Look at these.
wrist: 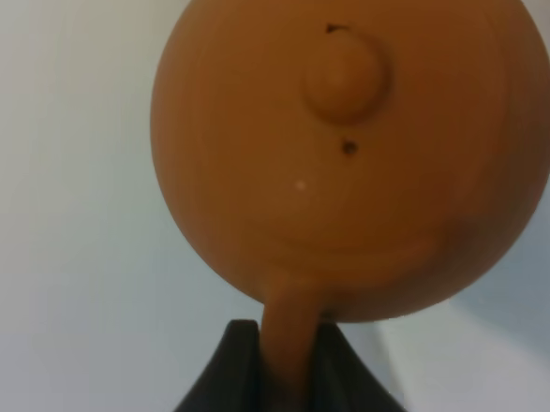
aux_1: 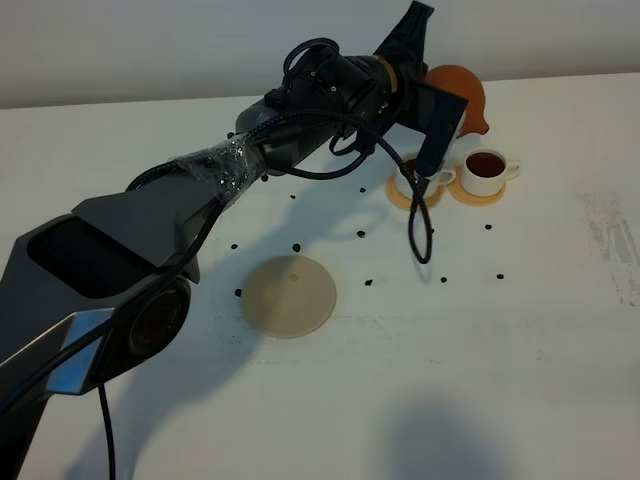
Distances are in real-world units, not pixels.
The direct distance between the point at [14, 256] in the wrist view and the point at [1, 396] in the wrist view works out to 7.2cm.
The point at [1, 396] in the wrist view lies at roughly 28.2cm from the camera.
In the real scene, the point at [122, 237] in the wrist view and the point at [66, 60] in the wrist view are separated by 8.6cm, point to point.
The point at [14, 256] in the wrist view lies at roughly 27.1cm from the camera.
